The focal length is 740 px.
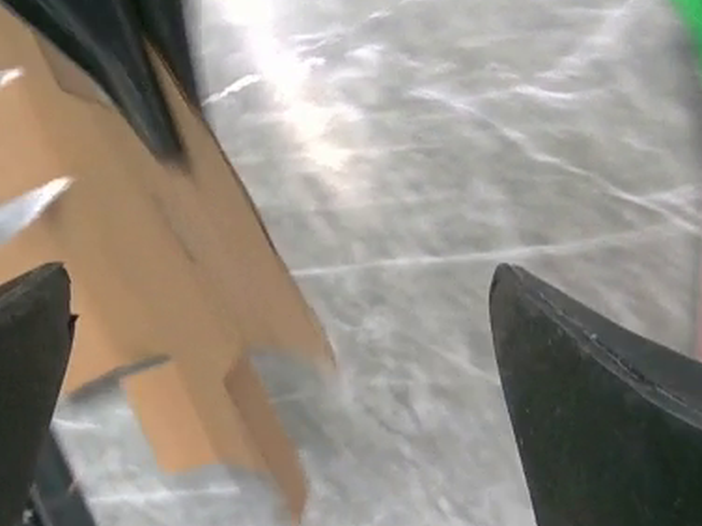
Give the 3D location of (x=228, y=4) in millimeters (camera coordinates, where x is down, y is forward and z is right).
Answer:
(-177, 486, -84)

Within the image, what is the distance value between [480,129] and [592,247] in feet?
0.340

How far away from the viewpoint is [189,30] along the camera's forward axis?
0.158 m

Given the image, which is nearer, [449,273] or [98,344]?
[98,344]

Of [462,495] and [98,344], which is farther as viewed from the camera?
[462,495]

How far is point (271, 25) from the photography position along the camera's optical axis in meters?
0.485

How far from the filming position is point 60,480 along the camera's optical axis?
17.99 inches

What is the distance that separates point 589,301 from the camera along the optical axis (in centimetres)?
47.8

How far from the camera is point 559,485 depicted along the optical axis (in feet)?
0.382

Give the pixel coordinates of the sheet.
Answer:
[133, 234]

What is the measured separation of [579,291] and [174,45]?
1.233 feet

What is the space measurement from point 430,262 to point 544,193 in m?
0.087

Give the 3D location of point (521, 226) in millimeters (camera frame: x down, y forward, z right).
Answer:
(-24, 480, 109)

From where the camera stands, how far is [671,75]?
492 millimetres

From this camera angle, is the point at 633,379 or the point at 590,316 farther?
the point at 590,316

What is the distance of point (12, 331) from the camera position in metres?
0.118

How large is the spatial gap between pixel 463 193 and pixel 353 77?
106mm

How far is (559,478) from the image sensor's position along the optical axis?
116 mm
